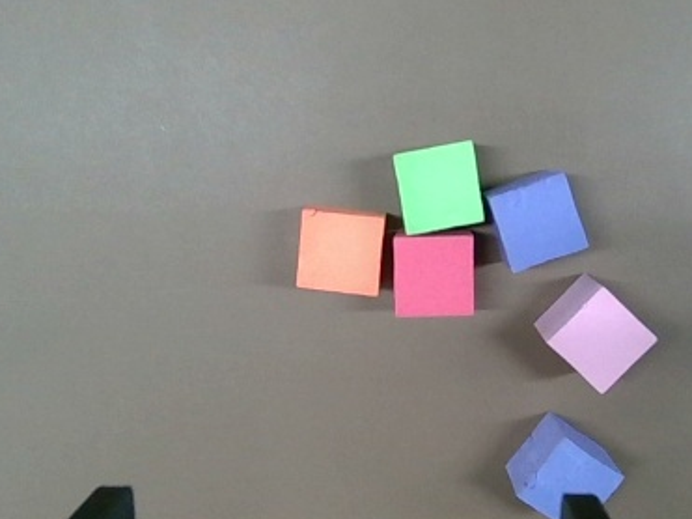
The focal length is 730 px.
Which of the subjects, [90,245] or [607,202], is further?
[90,245]

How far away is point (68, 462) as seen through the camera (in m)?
0.65

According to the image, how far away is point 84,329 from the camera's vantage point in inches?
24.75

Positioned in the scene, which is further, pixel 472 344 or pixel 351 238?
pixel 472 344

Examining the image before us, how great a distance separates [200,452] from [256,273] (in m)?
0.17

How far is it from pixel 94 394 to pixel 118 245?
13.2 centimetres

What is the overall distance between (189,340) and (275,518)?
0.17m

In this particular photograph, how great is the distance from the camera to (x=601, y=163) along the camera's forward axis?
22.68 inches

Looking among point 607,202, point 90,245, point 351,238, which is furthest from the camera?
point 90,245

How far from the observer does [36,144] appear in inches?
24.01

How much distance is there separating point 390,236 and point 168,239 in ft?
0.61

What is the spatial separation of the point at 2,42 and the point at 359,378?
1.313ft

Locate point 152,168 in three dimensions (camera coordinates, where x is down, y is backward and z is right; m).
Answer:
(-0.074, -0.605, -0.159)

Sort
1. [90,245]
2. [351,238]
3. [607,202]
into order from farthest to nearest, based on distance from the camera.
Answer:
[90,245], [607,202], [351,238]

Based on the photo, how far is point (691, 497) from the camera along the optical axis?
607 mm

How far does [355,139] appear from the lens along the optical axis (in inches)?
23.20

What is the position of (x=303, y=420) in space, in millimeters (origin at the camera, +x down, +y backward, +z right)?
(138, -624, -36)

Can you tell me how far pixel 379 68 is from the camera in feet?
1.90

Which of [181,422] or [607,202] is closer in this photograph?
[607,202]

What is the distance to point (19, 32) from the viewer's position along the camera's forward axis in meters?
0.60

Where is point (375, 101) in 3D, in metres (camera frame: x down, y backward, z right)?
(-0.127, -0.584, 0.025)

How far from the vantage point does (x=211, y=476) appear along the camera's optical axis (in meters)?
0.64

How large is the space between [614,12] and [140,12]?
0.38 meters
